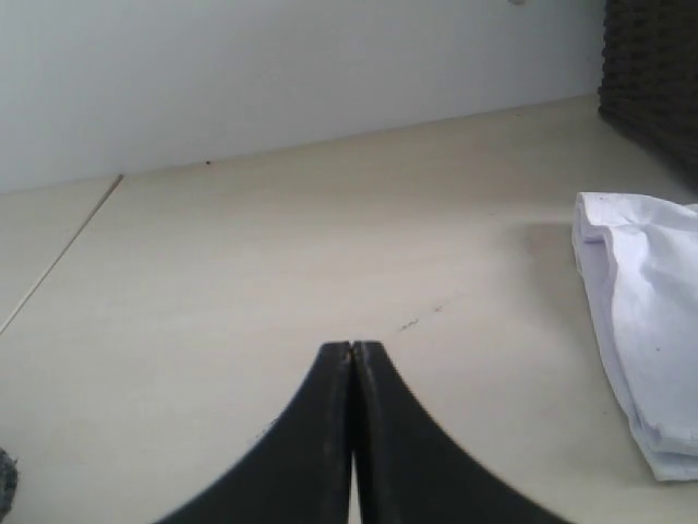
The spot at (291, 233) farther than the spot at (312, 392) by, in cm?
Answer: 41.1
The spot at (184, 138) farther than the spot at (602, 337) by, in cm?
Answer: 34.3
Could you estimate how far the spot at (87, 20) is from the camera, in cm?
Answer: 59.6
What distance is the spot at (501, 236) from the camera at, in cm?
Answer: 44.1
